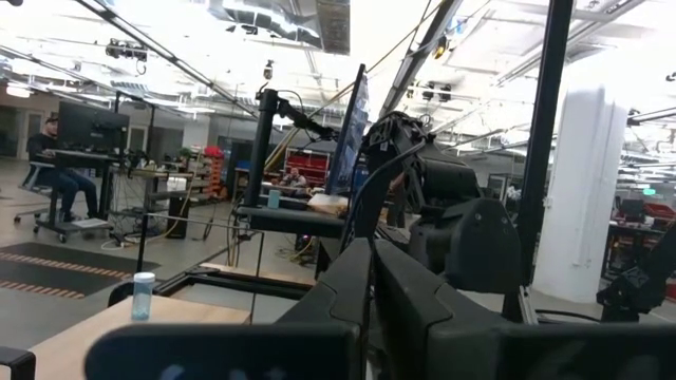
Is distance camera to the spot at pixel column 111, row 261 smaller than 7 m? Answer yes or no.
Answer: Yes
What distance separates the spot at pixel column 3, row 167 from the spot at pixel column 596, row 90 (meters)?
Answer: My estimate is 6.92 m.
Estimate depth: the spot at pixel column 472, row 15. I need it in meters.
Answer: The depth is 3.27 m.
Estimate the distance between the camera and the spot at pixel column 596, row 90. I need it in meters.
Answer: It's about 3.27 m away.
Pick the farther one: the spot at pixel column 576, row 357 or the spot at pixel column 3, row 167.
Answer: The spot at pixel column 3, row 167 lies farther out.
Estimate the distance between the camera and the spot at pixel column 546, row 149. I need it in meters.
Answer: Depth: 0.65 m.
